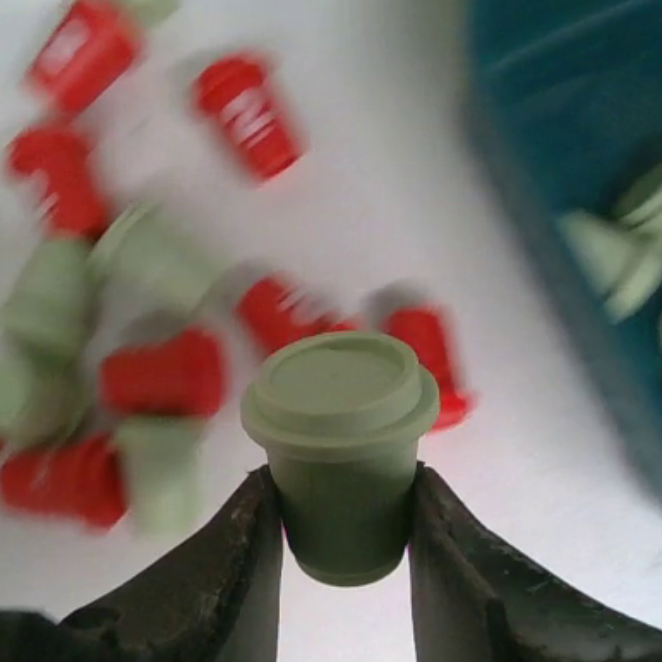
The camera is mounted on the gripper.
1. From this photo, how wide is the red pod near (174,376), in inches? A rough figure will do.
I'd estimate 1 in.
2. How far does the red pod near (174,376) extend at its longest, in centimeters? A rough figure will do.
Looks like 5 cm.
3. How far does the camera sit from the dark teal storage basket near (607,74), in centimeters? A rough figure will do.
About 28 cm from the camera.
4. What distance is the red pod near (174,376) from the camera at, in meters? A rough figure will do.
It's roughly 0.24 m from the lens.
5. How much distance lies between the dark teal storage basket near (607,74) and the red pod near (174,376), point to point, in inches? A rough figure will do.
About 9 in, straight-line.
